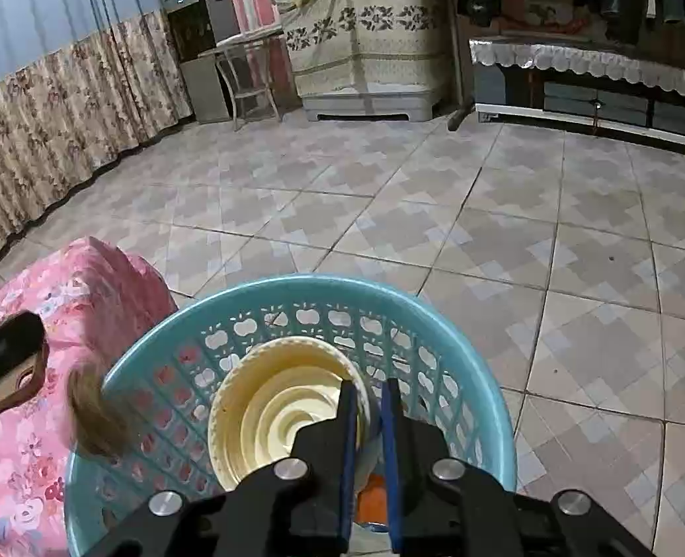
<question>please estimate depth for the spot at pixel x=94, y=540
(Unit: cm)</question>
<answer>About 15 cm</answer>
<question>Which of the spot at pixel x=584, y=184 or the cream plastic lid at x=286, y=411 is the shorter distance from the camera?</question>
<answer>The cream plastic lid at x=286, y=411</answer>
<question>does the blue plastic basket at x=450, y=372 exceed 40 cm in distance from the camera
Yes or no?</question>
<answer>No</answer>
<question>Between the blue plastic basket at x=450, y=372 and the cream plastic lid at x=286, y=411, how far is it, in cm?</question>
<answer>About 11 cm</answer>
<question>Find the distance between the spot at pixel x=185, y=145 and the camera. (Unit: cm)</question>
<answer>About 233 cm</answer>
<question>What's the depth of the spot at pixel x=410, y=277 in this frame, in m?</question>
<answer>About 1.00 m</answer>
